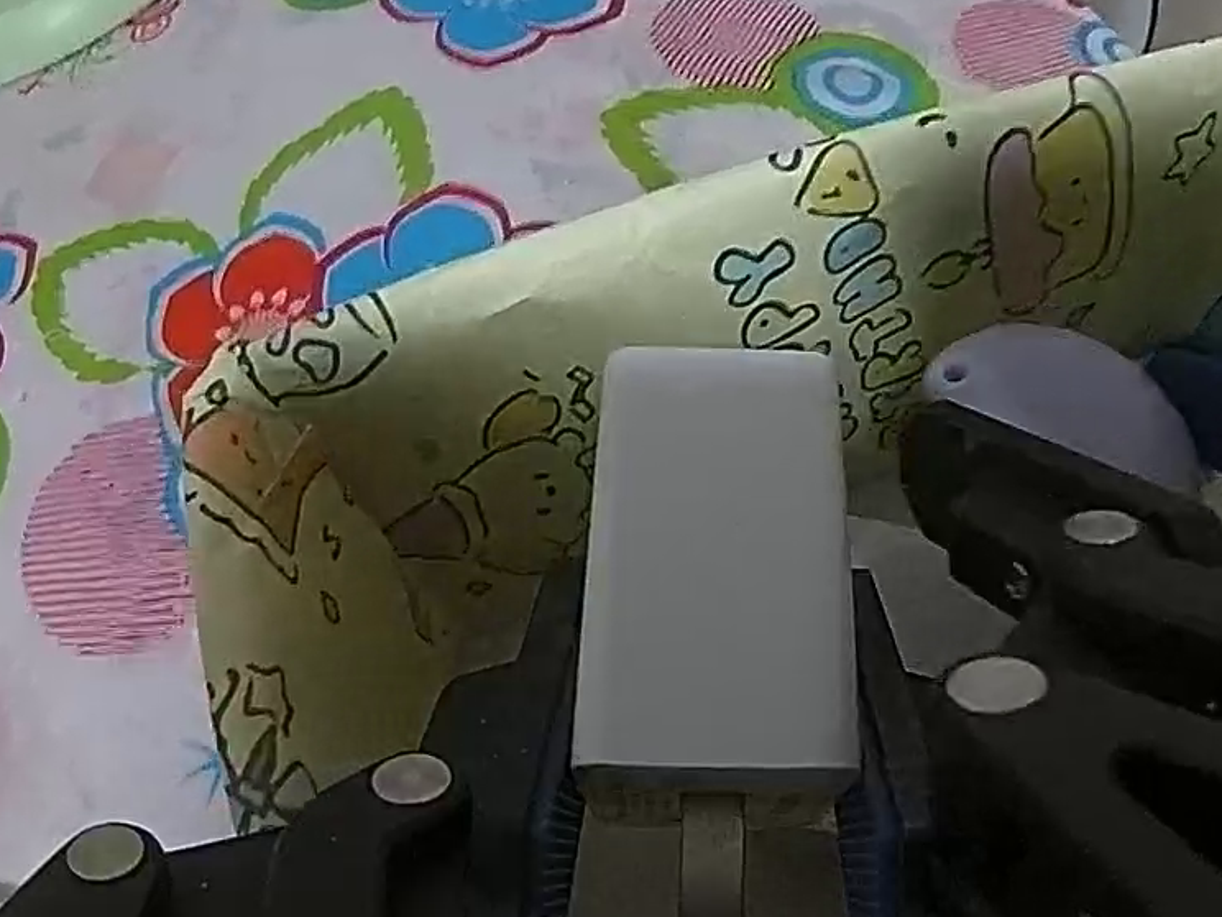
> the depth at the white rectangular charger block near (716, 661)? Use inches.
Approx. 3.4 in
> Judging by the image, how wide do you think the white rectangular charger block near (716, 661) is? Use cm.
Approx. 2.4 cm
